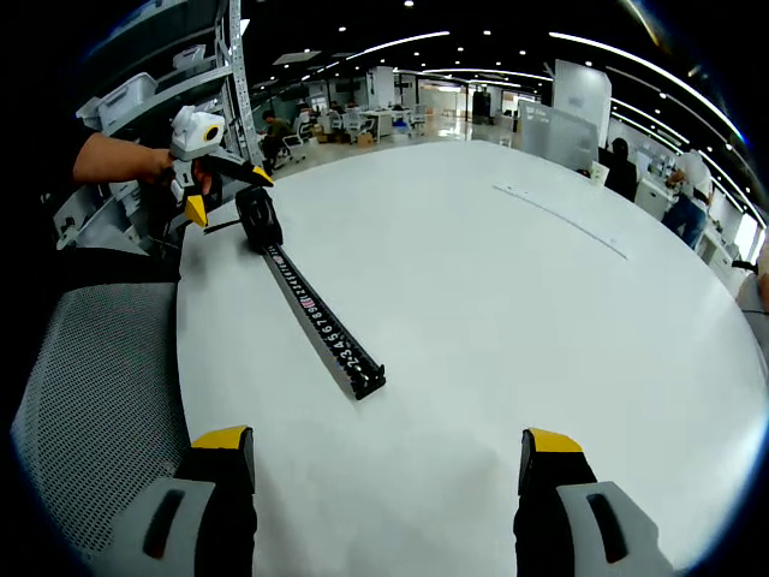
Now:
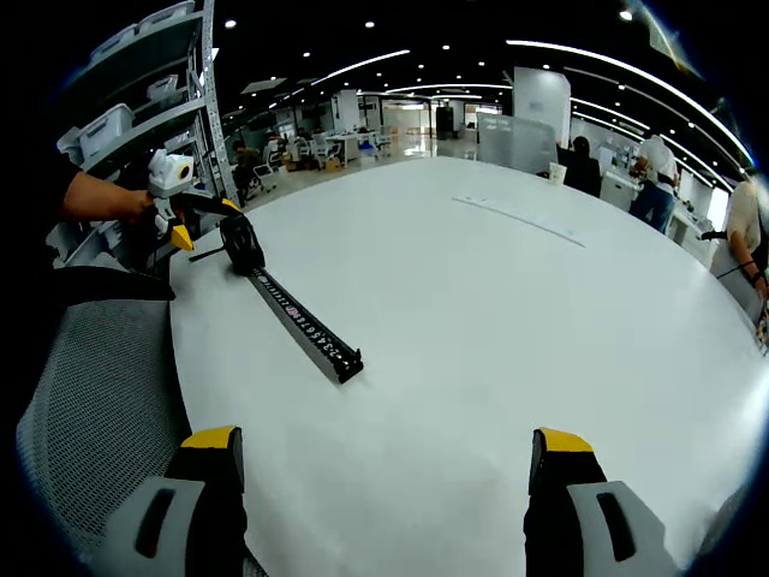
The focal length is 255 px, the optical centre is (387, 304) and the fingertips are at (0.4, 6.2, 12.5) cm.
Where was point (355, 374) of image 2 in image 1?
[374, 390]
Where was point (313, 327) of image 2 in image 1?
[329, 326]
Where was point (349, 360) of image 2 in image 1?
[370, 374]
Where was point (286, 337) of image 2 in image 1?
[298, 331]
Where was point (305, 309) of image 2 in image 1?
[323, 302]
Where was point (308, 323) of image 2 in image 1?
[324, 321]
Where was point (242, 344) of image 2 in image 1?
[249, 333]
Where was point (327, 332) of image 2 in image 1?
[346, 334]
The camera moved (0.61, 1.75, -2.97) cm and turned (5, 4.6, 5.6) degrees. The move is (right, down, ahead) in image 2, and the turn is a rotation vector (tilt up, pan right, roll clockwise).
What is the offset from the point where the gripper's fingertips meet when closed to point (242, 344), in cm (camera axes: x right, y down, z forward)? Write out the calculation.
Match in image 1: (249, 333)
Lens distortion: large, but it mostly cancels out here
Corrected for the turn = (249, 333) rotated by (-5, -4.6, -5.6) degrees = (224, 373)
Parallax in y = 373 - 344 = 29 px
Pixels from centre = 373 - 304 = 69 px
Depth = (focal length · move down - pixels from centre · move ahead) / parallax = (255 · 1.75 - 69 · (-2.97)) / 29 = (446.25 - (-204.93)) / 29 = 651.18 / 29 = 22.5 cm
Right of the camera ≈ -14.8 cm
Down from the camera ≈ 4.0 cm
Offset = (right, down, depth) - fingertips = (-14.8, 4.0, 22.5) - (0.4, 6.2, 12.5) = (-15.2, -2.2, 10.0) cm
Between the fingers? no
